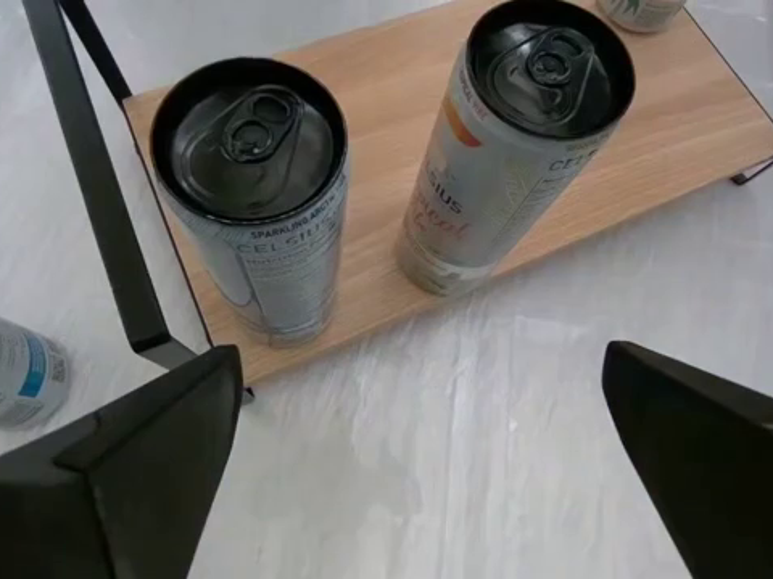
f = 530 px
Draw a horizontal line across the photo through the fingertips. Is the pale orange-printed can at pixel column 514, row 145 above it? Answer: Yes.
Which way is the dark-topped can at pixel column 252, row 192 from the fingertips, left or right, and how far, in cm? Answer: My estimate is 4.4 centimetres to the left.
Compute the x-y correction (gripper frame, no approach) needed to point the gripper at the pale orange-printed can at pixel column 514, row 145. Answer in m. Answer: It's 0.033 metres to the right and 0.041 metres up.
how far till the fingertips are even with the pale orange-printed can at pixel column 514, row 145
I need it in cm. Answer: The pale orange-printed can at pixel column 514, row 145: 7.4 centimetres.
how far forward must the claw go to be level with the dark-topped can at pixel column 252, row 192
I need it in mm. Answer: Roughly 49 millimetres ahead of the tips.
